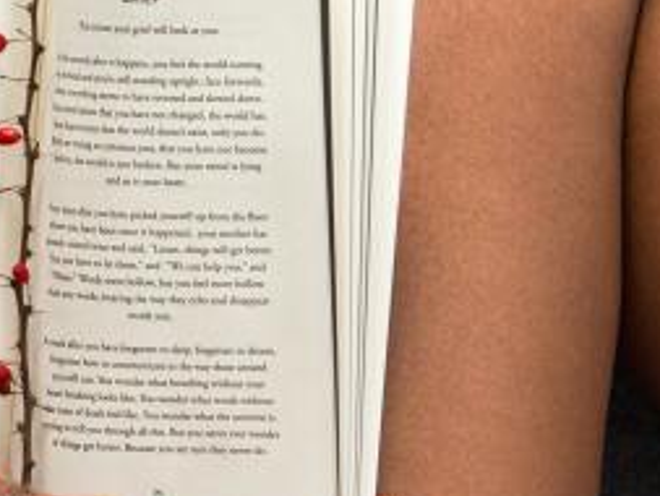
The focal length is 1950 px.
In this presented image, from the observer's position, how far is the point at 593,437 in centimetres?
99

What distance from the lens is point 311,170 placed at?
901 millimetres

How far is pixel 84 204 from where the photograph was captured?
0.91 meters

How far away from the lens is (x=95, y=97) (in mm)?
902

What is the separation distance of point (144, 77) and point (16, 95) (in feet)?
0.20

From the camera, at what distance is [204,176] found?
907mm

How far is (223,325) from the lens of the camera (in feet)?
2.97

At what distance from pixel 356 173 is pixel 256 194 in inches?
1.8

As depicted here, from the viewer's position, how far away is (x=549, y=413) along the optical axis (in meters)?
0.96

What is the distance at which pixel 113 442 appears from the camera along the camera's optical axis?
90 cm

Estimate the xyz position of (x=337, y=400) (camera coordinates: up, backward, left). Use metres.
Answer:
(-0.07, -0.90, 0.00)

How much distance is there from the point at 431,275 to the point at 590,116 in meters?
0.12

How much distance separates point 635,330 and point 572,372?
118mm

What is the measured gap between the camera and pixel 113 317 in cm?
91

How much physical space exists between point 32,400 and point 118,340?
0.16ft

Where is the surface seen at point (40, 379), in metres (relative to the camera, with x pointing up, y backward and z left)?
(-0.06, -0.90, 0.14)

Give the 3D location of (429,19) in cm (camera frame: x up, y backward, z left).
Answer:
(11, -95, -5)
